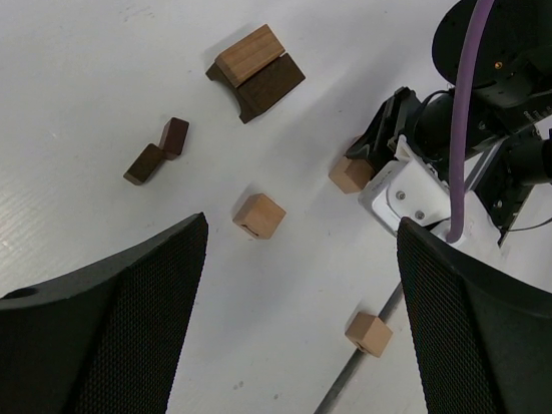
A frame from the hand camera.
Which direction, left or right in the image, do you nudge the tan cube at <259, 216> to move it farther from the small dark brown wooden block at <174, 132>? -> Right.
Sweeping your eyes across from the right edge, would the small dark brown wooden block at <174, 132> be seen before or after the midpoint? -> After.
